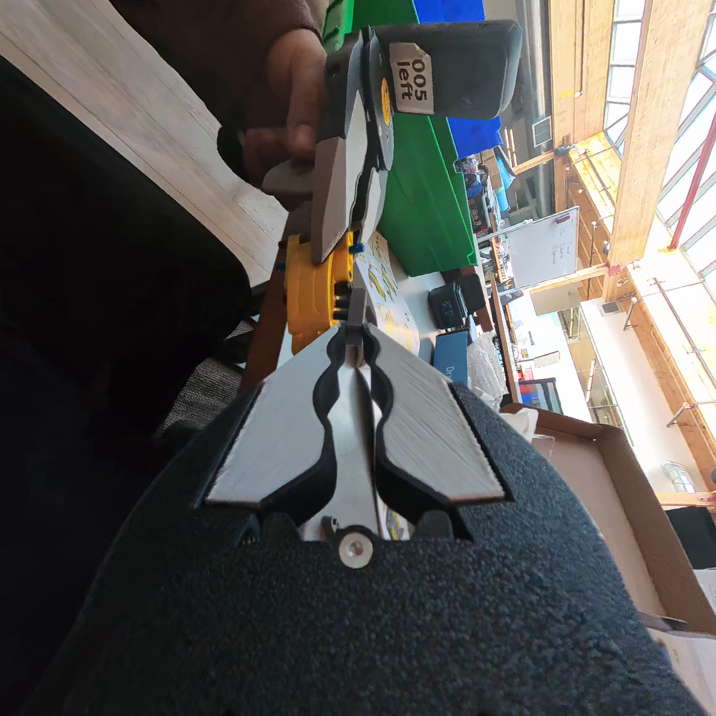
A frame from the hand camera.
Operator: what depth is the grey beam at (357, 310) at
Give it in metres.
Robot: 0.153
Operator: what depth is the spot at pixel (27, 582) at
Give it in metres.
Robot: 0.137
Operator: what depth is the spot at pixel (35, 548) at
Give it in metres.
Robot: 0.145
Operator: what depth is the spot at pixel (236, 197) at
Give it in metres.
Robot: 1.140
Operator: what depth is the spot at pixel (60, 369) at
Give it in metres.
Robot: 0.205
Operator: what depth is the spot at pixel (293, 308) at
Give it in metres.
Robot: 0.158
